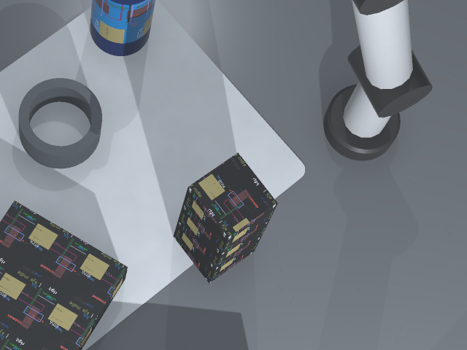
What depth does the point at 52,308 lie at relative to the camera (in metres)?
1.70

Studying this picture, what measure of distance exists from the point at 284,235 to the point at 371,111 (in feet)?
0.62

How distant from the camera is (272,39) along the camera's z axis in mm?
1911

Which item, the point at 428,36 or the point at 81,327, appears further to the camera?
the point at 428,36

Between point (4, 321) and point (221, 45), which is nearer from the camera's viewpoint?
point (4, 321)

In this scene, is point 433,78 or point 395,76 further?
point 433,78

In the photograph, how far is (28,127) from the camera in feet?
5.83

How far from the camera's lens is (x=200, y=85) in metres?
1.88

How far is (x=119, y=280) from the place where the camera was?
5.652 ft

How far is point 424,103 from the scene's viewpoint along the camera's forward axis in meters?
1.91

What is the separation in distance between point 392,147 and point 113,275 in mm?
405

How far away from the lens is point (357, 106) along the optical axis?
1.78 m

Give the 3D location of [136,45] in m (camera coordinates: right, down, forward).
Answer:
(-0.121, -0.161, 1.857)

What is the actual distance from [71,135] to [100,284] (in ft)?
0.70

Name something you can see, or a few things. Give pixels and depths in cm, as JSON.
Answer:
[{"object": "box", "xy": [223, 217], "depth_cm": 161.9}]

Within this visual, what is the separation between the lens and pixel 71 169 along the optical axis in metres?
1.82

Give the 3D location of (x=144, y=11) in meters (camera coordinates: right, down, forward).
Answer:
(-0.106, -0.194, 1.768)

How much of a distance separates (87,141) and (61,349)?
0.26m
